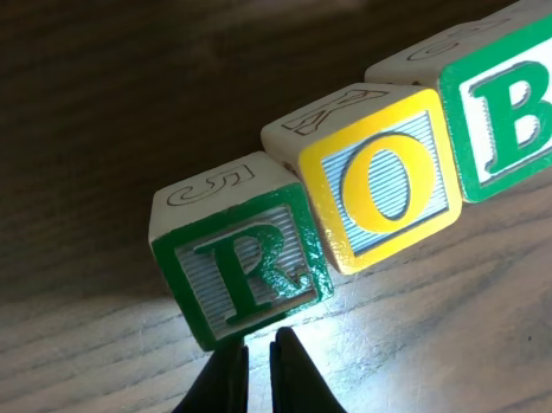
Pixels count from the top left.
Looking at the green-edged block at column 242, row 259, how wide is it? (in mm) Answer: I'd put it at 29 millimetres.
Report the depth value at the green-edged block at column 242, row 259. (in mm) Answer: That's 71 millimetres.
